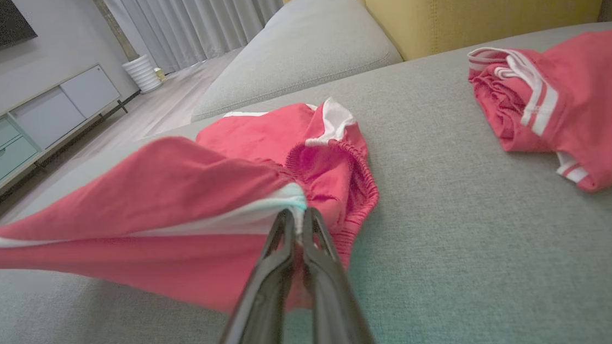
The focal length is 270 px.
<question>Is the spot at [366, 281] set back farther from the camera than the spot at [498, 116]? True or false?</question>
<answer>False</answer>
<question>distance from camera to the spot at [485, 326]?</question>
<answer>13.2 centimeters</answer>
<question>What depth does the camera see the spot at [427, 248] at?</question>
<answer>16.9 centimeters</answer>
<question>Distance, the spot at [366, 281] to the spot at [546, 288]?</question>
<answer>9.3 centimeters</answer>
